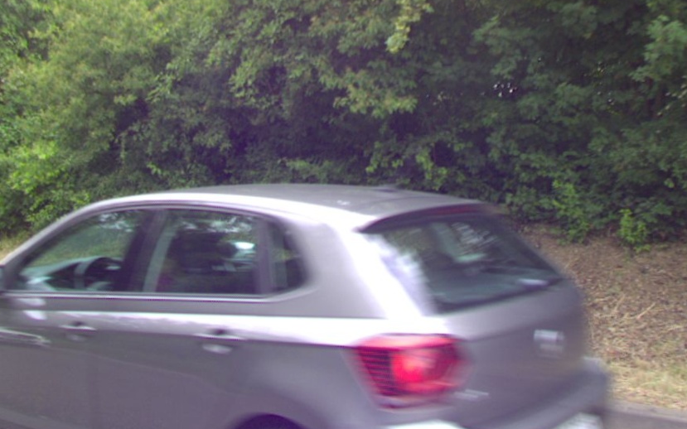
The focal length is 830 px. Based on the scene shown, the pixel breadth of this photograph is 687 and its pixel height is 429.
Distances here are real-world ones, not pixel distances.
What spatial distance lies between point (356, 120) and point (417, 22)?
2.03 metres

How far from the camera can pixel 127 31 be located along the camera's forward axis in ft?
33.5

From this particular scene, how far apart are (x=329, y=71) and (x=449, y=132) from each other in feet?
5.44

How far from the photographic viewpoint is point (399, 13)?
7.56m

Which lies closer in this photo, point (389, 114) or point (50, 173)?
point (389, 114)

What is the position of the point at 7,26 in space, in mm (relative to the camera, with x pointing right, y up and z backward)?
(-6222, 3373, -14661)

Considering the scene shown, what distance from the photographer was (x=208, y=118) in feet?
33.1

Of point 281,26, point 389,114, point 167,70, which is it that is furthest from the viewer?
point 167,70

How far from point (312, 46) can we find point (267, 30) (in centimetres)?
55

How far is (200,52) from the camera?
9737 millimetres

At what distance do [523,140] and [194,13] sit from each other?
14.8 feet

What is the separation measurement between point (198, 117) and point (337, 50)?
8.66 ft

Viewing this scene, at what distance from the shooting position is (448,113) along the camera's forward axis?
9.15 m

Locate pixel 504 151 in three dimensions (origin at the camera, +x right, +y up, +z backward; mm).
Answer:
(1651, 649, -8765)

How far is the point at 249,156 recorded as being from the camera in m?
10.6

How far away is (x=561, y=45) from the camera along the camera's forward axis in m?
7.80

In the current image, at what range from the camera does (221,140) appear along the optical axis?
9929 millimetres

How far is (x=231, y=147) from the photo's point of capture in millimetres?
10892

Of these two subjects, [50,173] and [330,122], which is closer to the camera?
[330,122]

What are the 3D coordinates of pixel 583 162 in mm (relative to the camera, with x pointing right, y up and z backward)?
(2273, 494, -8146)

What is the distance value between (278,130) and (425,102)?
292cm

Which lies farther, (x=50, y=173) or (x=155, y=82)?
(x=50, y=173)

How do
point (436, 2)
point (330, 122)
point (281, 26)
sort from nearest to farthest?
point (436, 2) < point (281, 26) < point (330, 122)
